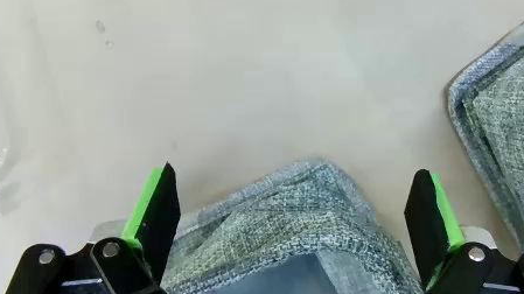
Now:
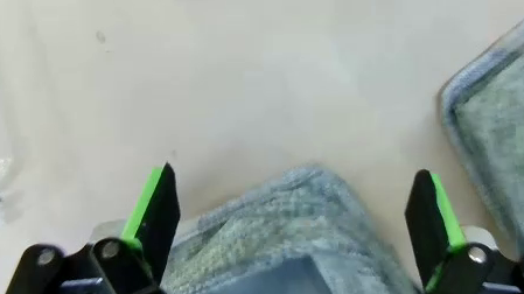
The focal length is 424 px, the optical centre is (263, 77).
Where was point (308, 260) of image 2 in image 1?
[312, 257]
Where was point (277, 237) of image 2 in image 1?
[282, 233]
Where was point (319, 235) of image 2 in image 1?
[327, 231]
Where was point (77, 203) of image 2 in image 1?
[74, 198]
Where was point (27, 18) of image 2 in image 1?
[26, 8]
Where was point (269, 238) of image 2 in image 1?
[274, 234]
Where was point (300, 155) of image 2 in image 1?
[304, 150]
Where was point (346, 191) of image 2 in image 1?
[351, 186]
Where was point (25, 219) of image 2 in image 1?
[21, 214]
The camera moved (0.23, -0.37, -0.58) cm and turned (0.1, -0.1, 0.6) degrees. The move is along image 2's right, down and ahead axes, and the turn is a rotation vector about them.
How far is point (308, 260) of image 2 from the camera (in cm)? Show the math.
Same point in image 1: (312, 257)
Lens distortion: too large to triangulate
Depth by eye ≈ 22.7 cm
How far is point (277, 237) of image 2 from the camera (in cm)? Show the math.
Same point in image 1: (282, 233)
Lens distortion: too large to triangulate
Depth by eye ≈ 15.2 cm
